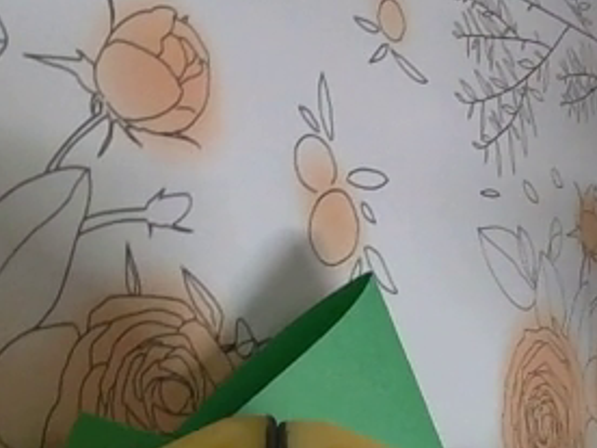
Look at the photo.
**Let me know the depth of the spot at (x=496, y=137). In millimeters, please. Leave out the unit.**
174

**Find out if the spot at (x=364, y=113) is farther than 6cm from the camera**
yes

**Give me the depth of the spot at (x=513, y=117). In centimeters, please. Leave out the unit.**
18

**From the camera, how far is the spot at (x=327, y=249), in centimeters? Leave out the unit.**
13

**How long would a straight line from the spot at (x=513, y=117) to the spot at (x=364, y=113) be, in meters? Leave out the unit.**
0.06

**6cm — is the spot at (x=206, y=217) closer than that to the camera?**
no

